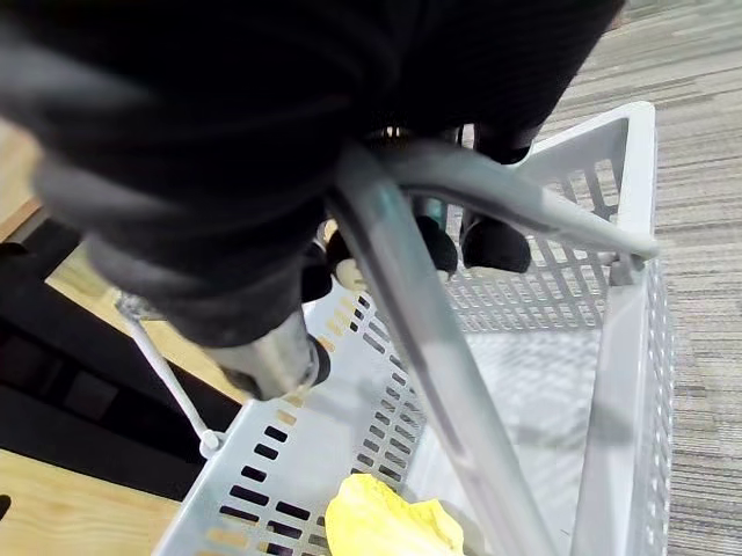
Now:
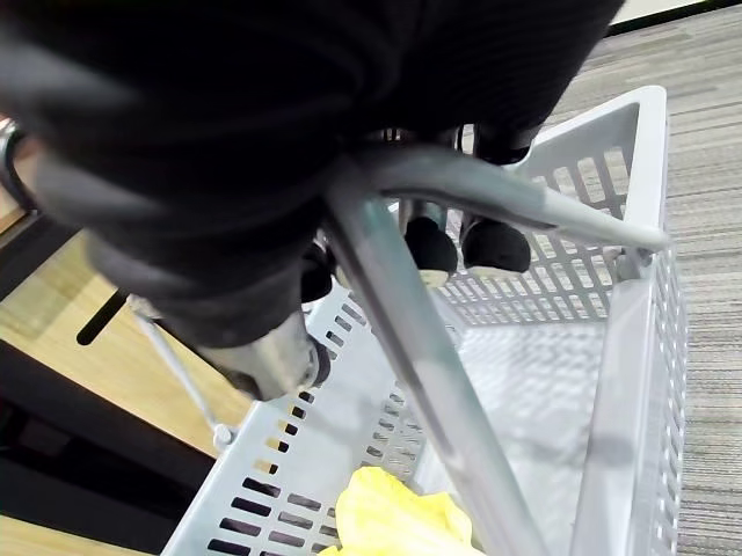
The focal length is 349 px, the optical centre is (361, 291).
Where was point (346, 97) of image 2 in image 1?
on the gripper
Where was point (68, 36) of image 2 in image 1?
on the gripper
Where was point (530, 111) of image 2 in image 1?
on the gripper
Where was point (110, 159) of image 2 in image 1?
on the gripper
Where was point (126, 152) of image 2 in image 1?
on the gripper
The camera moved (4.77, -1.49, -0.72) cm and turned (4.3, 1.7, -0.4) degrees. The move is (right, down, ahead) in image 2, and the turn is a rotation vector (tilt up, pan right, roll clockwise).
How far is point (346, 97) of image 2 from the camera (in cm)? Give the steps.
In image 1: it moves with the camera, so can't triangulate
Estimated depth ≈ 5.2 cm
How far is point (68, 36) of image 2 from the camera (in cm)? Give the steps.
In image 1: it moves with the camera, so can't triangulate
Estimated depth ≈ 3.6 cm
